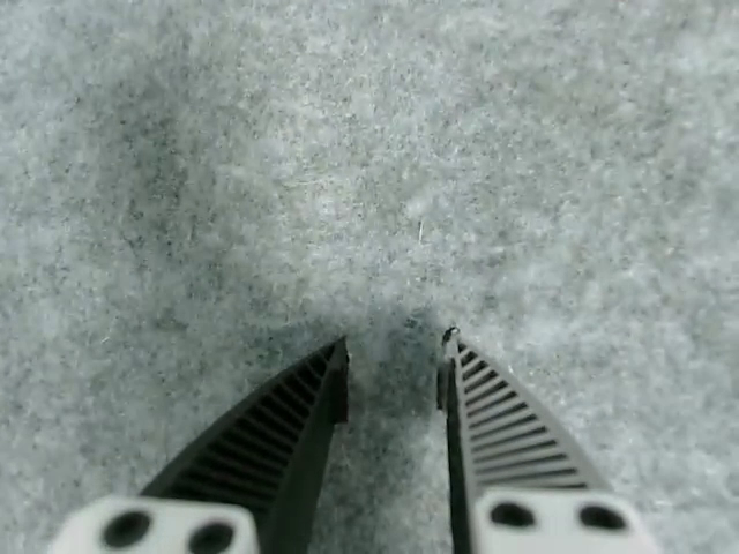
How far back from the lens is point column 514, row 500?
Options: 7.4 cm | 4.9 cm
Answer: 7.4 cm
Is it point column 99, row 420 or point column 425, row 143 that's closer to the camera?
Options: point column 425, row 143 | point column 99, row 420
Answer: point column 425, row 143
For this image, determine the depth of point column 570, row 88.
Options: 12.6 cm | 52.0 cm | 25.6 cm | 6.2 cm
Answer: 12.6 cm
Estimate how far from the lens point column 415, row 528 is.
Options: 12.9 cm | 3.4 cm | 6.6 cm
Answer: 12.9 cm
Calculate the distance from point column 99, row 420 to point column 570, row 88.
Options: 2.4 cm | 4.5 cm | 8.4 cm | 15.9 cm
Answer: 15.9 cm
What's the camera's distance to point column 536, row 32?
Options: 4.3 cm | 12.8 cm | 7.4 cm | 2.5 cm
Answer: 12.8 cm
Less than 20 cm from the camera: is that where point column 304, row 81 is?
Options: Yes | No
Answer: Yes
